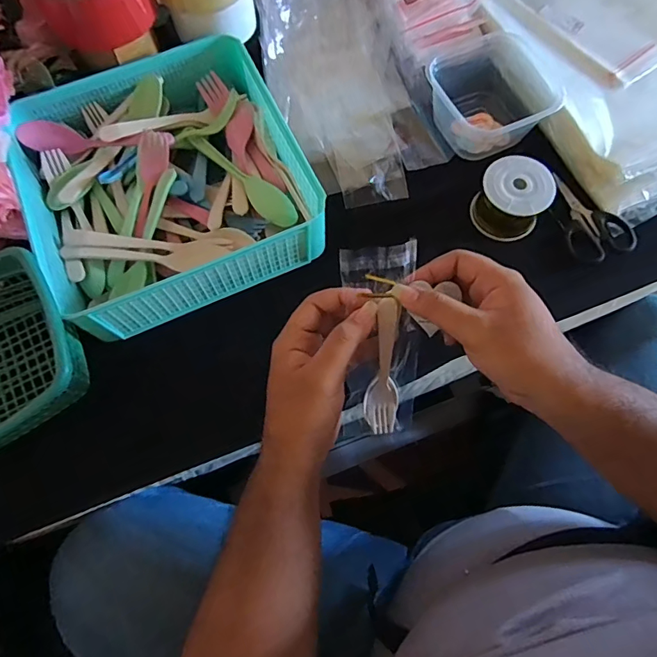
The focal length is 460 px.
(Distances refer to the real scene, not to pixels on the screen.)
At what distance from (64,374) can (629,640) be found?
1.301 feet

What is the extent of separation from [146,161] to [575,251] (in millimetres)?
434

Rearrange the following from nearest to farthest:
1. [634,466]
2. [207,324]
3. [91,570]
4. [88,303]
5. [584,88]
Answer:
[634,466] < [91,570] < [88,303] < [584,88] < [207,324]

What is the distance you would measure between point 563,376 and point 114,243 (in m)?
0.391

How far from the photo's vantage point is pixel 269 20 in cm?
52.8

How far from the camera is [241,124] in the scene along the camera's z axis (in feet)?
1.529

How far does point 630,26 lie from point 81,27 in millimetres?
590

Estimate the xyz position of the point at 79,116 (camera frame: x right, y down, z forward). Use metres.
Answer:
(-0.258, -0.220, 0.478)

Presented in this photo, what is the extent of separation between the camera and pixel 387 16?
0.525 meters

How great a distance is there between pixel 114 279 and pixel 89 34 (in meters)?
0.230

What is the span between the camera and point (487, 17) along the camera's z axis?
0.532 metres

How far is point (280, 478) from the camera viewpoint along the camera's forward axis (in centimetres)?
32.9

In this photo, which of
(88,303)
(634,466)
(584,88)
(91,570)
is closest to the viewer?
(634,466)

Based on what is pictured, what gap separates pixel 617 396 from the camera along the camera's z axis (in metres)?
0.295

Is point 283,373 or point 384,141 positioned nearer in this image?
point 283,373

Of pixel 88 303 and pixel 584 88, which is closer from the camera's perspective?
pixel 88 303

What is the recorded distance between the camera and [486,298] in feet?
1.043

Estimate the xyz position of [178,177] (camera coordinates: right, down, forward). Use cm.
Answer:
(-14.7, -14.8, 45.0)

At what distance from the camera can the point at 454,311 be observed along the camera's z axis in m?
0.312

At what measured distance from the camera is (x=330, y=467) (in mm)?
892

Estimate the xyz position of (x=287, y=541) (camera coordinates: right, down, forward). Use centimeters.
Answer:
(-2.9, 15.1, 32.7)

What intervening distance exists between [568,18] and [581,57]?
0.064 metres

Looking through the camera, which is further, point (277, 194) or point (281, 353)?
point (277, 194)
